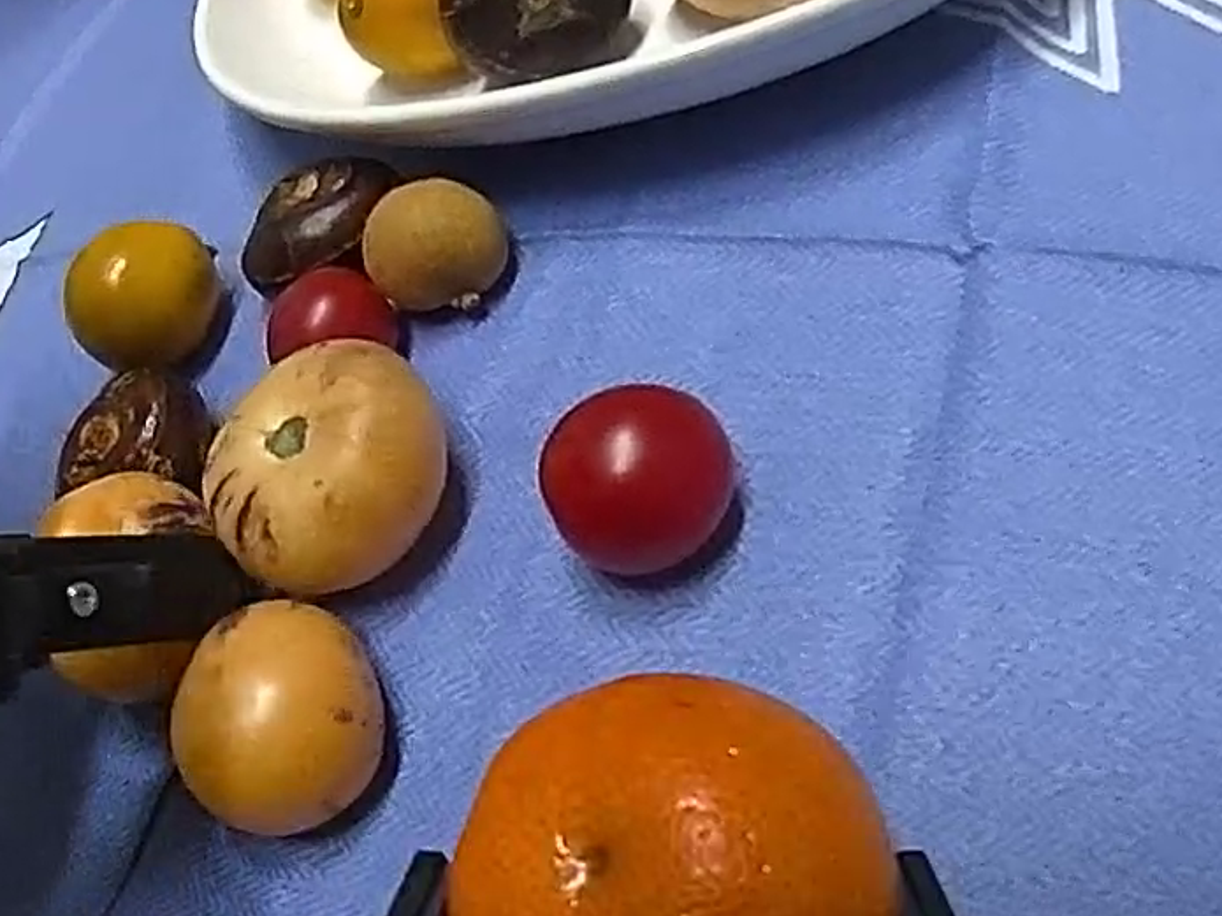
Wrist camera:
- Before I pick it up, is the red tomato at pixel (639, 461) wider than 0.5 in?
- yes
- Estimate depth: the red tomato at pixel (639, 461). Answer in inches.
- I'd say 6.4 in.
